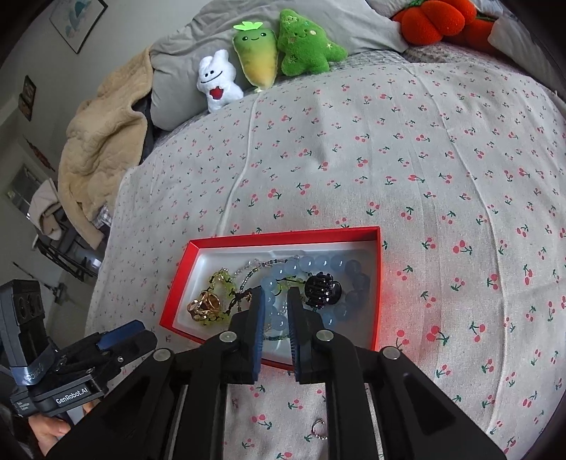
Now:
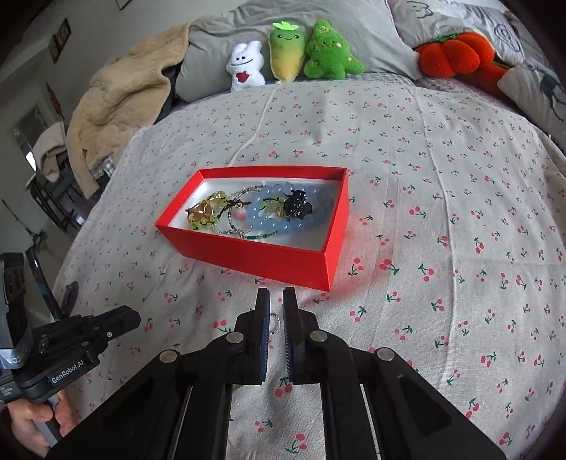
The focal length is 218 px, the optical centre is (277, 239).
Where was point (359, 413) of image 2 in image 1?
on the gripper
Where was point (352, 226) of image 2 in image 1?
[390, 285]
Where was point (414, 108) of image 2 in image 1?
[423, 93]
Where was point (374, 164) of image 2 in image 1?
[400, 186]
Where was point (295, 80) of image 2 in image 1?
[275, 82]
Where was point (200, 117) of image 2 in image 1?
[181, 152]
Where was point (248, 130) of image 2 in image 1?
[237, 159]
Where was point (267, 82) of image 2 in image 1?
[245, 92]
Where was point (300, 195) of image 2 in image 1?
[325, 283]
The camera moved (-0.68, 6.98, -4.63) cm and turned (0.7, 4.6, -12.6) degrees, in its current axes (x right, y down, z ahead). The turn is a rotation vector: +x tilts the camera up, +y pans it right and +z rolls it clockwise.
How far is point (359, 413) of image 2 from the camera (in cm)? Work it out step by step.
In image 1: it moves with the camera, so can't triangulate
Depth ≈ 4.2 cm
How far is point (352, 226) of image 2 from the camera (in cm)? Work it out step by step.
In image 1: (390, 285)
Lens distortion: too large to triangulate
Depth ≈ 20.7 cm
